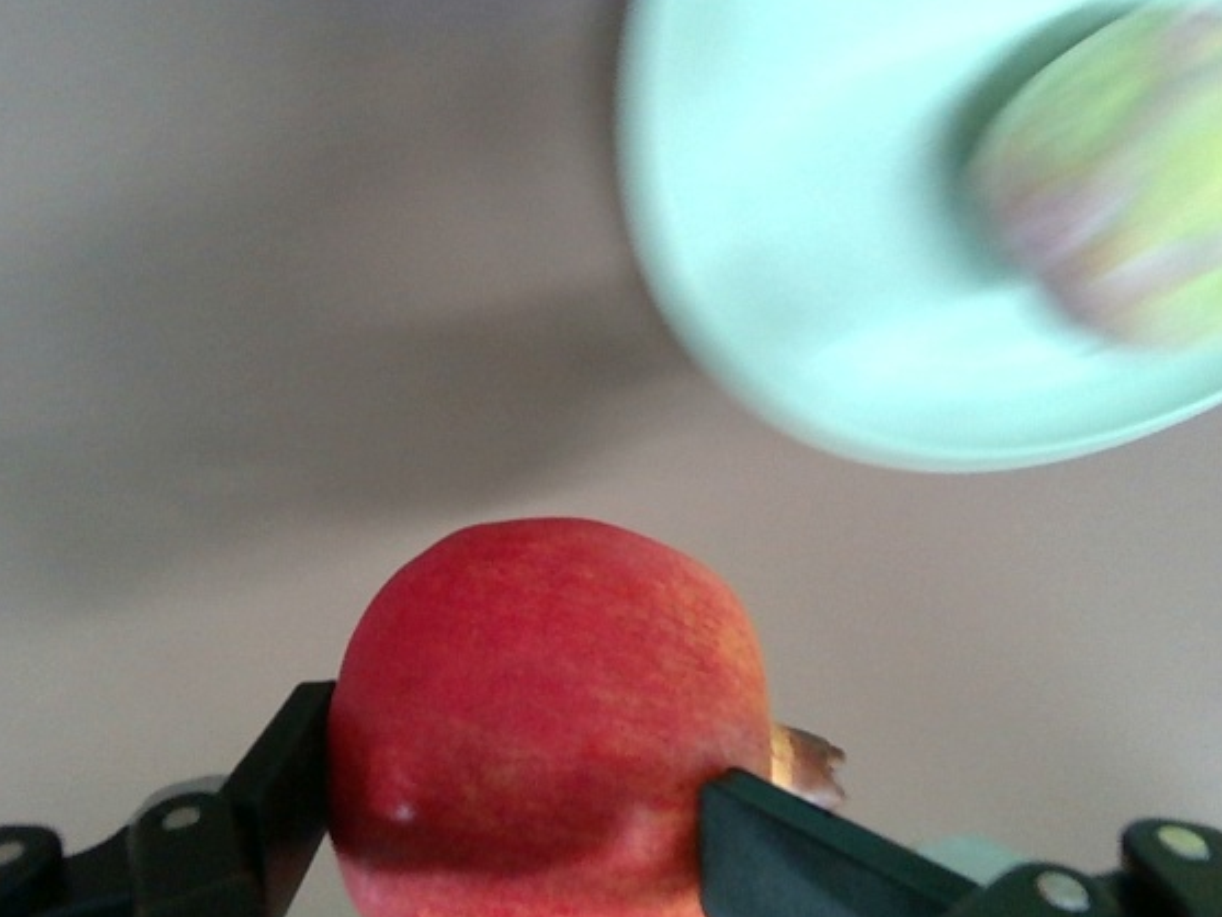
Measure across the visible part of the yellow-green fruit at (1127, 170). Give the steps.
Actual span ≈ 7.7 cm
Endpoints: (1127, 14), (1127, 343)
Span in pixels = 343 - 14 = 329 px
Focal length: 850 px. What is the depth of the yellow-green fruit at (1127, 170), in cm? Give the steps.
Distance from the camera = focal length × actual span / span in pixels = 850 × 7.7 / 329 = 19.9 cm
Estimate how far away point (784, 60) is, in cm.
20.4
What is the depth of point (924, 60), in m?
0.207
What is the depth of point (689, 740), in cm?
12.1
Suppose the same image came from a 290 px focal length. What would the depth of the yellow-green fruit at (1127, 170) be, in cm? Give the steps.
Distance from the camera = focal length × actual span / span in pixels = 290 × 7.7 / 329 = 6.8 cm
